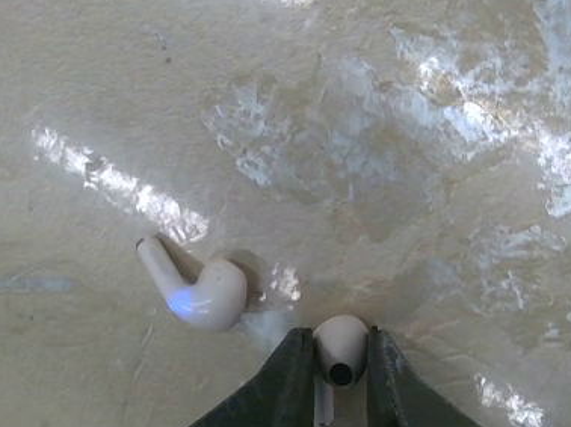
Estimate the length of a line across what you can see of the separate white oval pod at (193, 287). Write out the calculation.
Actual size: about 2.6 cm
Edge pixels: (149, 274), (245, 303)
Size in the image = sqrt((245 - 149)^2 + (303 - 274)^2) = 100 px
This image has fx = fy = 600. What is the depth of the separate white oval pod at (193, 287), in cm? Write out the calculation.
Distance = focal length * actual size / size in the image = 600 * 2.6 / 100 = 15.6 cm
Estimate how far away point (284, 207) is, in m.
0.149
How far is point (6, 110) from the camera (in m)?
0.150
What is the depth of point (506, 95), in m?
0.140
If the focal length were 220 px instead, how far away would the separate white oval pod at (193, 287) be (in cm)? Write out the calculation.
Distance = focal length * actual size / size in the image = 220 * 2.6 / 100 = 5.7 cm
